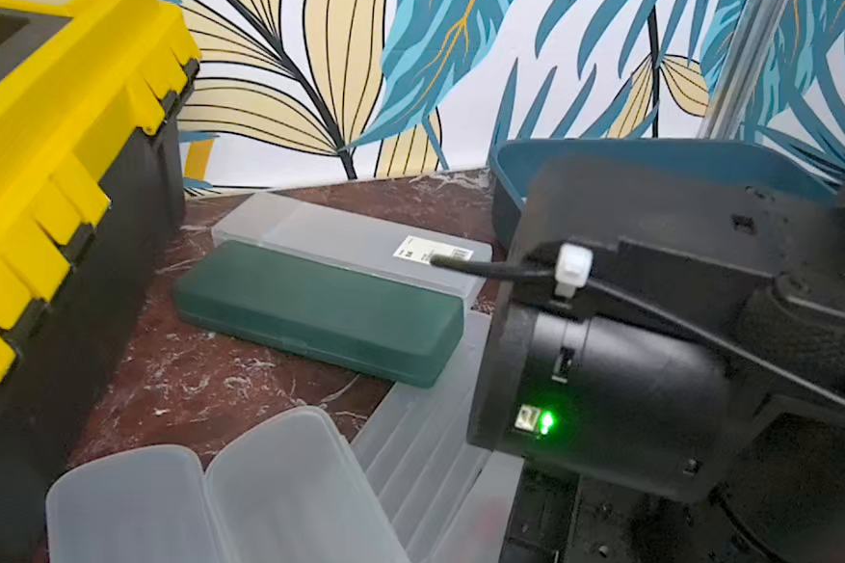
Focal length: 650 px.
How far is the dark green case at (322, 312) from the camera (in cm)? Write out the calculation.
Actual size: about 19.8 cm
Opposite edges: (182, 276), (455, 346)
Size in the image = sqrt((455 - 182)^2 + (346 - 276)^2) = 282 px
Depth = focal length * actual size / size in the image = 650 * 19.8 / 282 = 45.6 cm
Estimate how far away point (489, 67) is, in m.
0.699
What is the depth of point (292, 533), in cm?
32.3
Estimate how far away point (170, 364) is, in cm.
43.5
